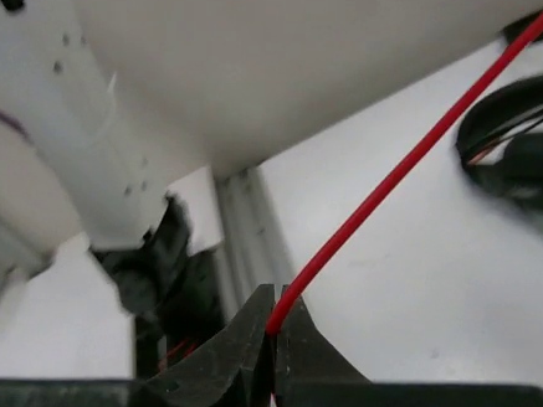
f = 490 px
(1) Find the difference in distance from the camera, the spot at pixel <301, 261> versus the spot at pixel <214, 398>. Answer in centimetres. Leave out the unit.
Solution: 45.2
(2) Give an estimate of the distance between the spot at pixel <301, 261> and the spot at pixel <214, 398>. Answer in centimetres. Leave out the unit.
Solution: 45.5
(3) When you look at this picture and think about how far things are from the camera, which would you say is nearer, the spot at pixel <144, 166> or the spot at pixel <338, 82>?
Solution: spot at pixel <144, 166>
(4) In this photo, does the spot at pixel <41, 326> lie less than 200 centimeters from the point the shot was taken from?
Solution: yes
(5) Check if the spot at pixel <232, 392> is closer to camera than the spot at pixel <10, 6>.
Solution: yes
